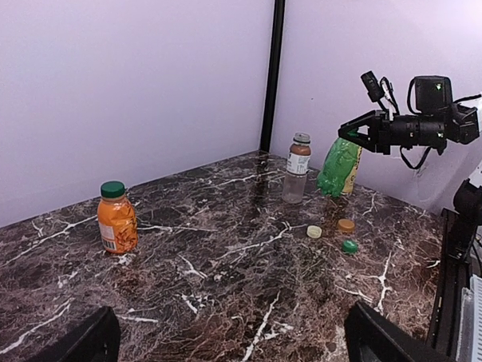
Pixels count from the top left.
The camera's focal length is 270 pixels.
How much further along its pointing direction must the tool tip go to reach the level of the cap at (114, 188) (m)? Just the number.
0.300
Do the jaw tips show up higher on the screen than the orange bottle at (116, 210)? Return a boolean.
false
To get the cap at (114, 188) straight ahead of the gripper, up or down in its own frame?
down
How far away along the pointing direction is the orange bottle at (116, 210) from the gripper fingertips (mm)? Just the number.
287
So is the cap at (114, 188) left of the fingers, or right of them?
left
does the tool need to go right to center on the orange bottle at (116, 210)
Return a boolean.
false
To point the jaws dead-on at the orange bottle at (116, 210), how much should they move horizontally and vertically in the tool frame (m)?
0.179 to the left and 0.126 down
